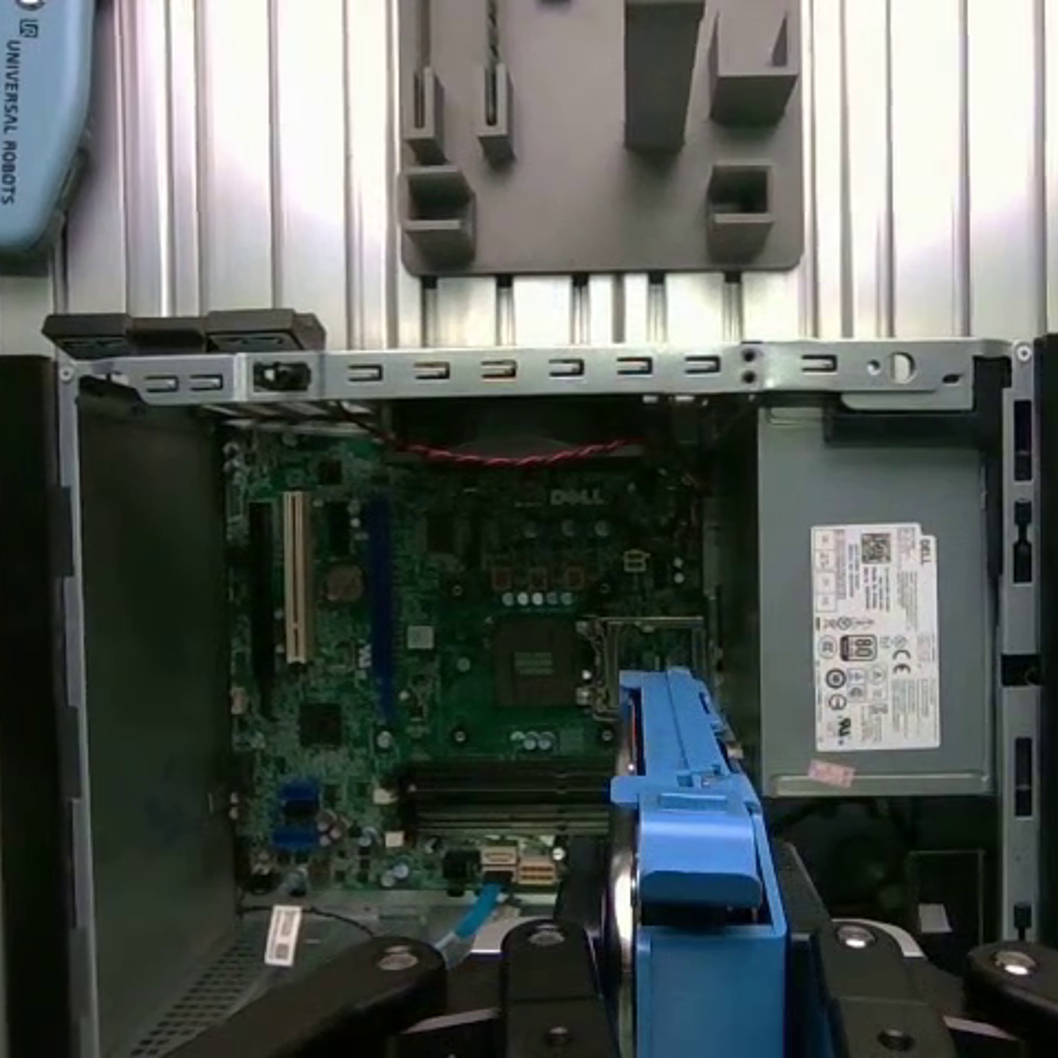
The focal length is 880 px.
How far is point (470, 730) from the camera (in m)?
0.442
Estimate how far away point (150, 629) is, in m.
0.358
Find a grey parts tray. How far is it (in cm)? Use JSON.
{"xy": [587, 133], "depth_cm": 44.7}
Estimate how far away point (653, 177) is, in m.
0.448
